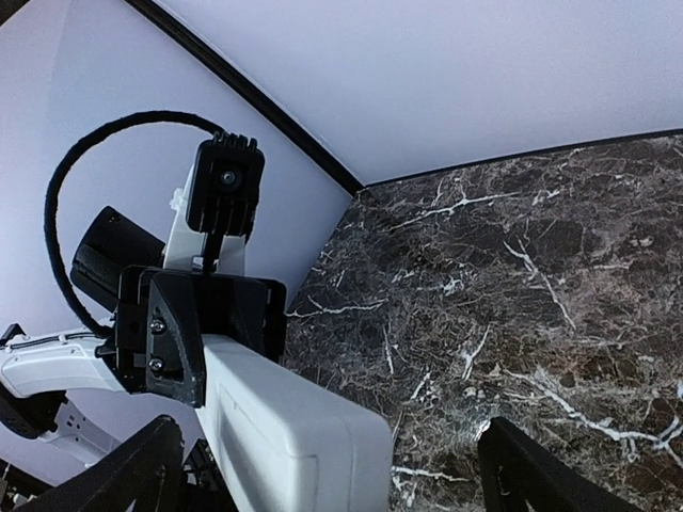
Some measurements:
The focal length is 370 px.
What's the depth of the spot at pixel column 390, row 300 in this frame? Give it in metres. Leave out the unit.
0.558
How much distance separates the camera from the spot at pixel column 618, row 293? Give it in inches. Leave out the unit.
11.4
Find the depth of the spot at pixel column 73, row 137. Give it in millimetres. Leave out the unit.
581
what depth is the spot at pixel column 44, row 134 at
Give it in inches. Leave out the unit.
21.5
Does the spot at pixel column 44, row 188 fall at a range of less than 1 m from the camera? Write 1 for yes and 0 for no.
1
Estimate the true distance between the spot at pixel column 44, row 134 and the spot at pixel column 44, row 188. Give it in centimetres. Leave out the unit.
11.0
